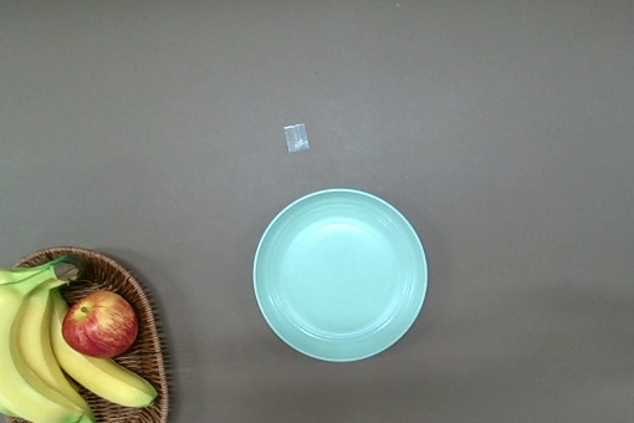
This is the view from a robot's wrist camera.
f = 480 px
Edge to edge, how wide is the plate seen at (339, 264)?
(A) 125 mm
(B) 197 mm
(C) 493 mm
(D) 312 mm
B

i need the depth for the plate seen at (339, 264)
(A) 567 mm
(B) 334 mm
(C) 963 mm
A

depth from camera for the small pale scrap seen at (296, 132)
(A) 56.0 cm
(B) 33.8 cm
A

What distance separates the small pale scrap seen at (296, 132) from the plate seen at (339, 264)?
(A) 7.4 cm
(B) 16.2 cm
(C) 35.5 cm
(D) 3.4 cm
B

